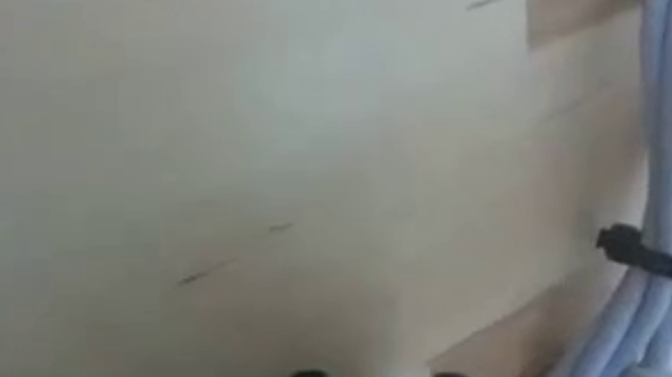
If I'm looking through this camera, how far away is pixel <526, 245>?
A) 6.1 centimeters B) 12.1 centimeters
B
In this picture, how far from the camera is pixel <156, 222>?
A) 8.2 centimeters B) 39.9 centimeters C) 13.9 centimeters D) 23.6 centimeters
A
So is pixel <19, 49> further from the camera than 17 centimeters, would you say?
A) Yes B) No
B
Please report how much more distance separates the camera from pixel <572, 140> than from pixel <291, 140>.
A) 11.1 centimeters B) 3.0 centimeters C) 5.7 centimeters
B
